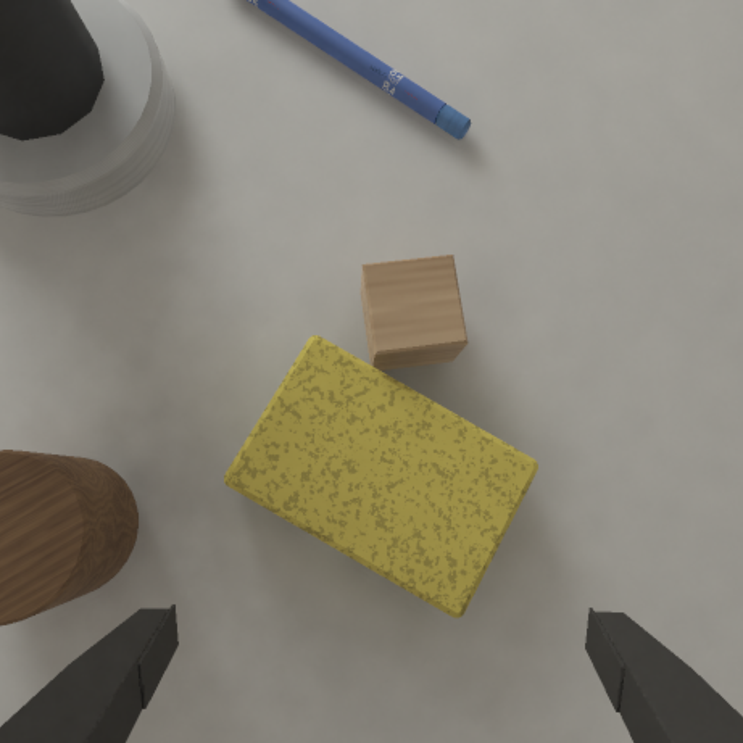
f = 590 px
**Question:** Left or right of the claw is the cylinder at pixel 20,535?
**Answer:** Left.

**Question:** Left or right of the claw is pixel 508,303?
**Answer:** Right.

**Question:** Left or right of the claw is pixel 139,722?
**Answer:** Left.

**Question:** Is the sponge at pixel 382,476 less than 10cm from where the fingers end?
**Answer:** Yes.

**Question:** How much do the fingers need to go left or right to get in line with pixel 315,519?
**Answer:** Left: 2.2cm.

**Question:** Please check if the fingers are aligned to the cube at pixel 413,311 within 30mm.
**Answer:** No.

